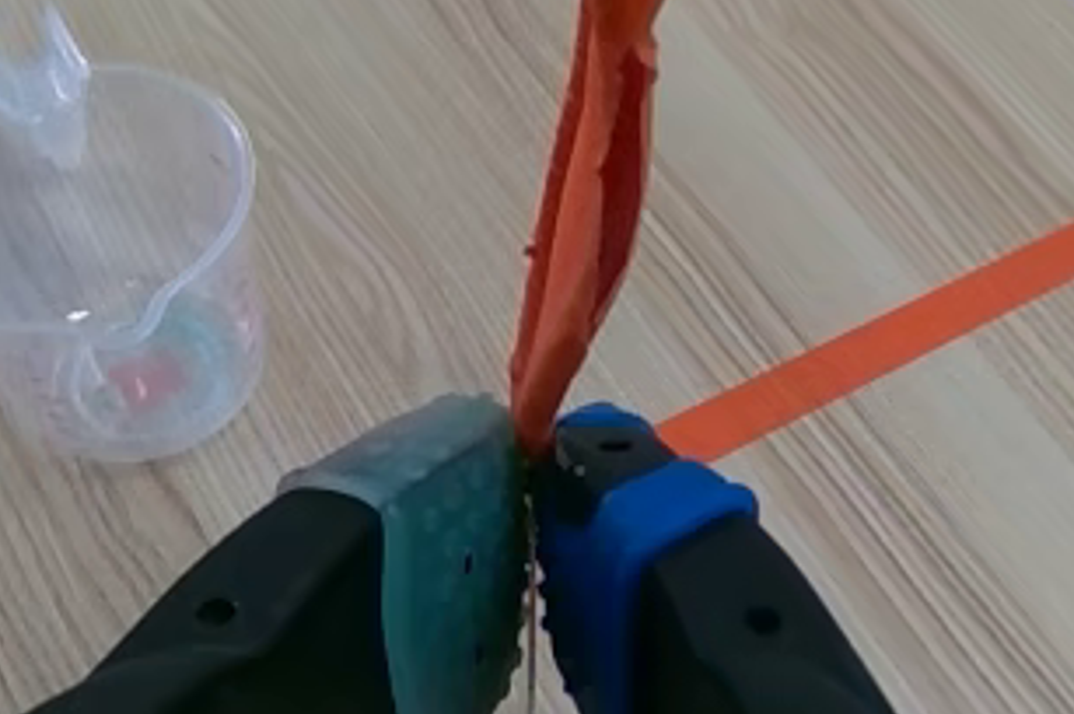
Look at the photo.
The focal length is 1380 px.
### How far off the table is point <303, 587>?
Approx. 11.2 in

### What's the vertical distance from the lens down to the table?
Approx. 14.5 in

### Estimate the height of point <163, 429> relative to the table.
Approx. 0.6 in

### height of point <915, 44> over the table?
Approx. 0.0 in

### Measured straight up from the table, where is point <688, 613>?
Approx. 11.2 in

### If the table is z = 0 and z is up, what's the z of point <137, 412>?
Approx. 1.1 in

